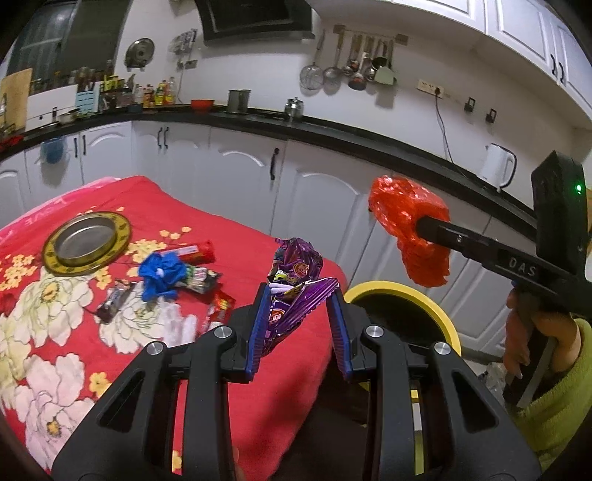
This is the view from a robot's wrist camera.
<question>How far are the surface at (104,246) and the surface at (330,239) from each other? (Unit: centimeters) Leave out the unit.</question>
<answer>76</answer>
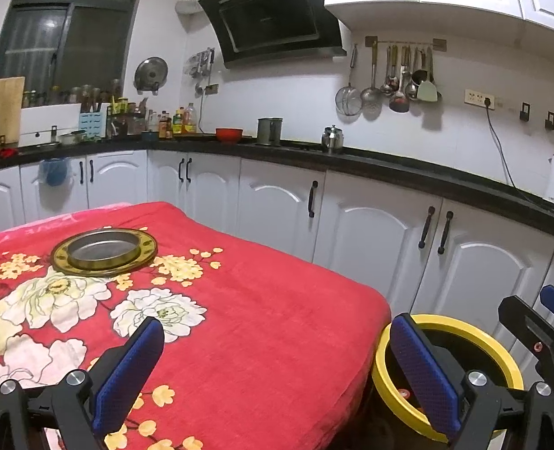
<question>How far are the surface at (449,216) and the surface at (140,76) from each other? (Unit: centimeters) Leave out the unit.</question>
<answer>229</answer>
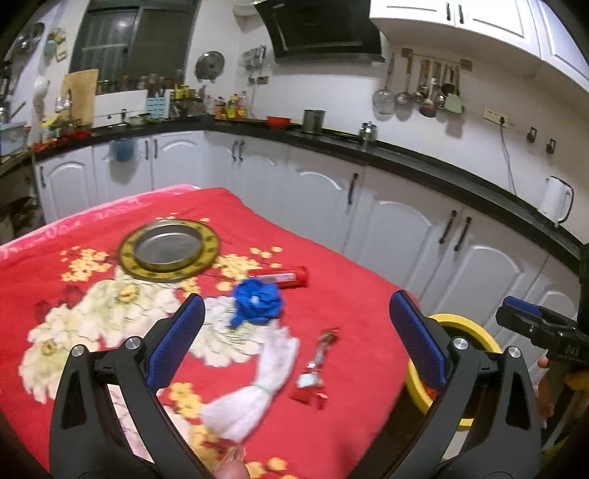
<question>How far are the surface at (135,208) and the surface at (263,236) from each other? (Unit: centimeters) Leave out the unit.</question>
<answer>38</answer>
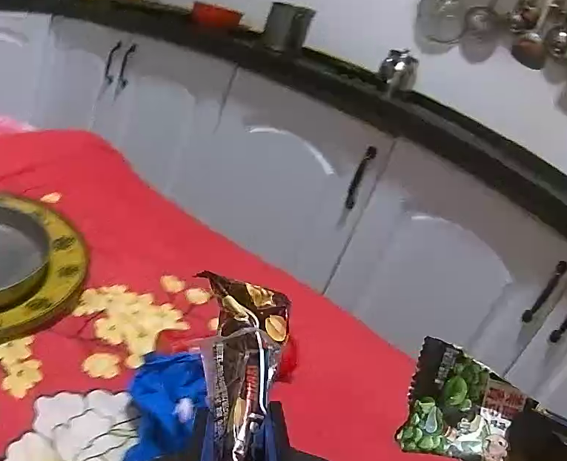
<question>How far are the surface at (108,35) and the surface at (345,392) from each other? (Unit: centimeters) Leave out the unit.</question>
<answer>124</answer>
